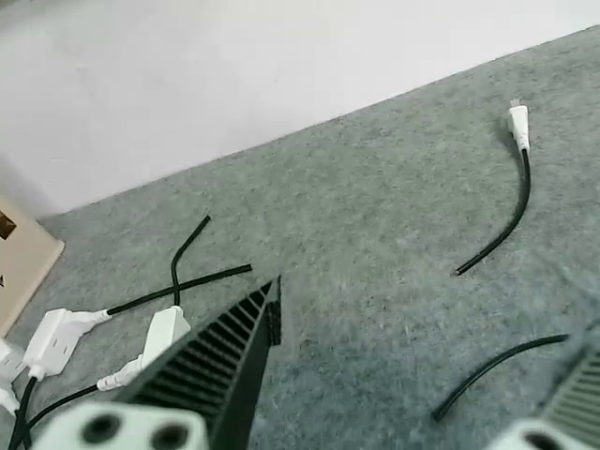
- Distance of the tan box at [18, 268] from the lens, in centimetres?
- approximately 42.3 centimetres
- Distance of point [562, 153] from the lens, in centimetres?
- approximately 30.5 centimetres
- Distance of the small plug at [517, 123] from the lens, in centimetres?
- approximately 32.9 centimetres
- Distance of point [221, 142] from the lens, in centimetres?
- approximately 49.4 centimetres
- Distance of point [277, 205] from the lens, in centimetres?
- approximately 38.5 centimetres
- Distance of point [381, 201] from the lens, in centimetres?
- approximately 33.9 centimetres
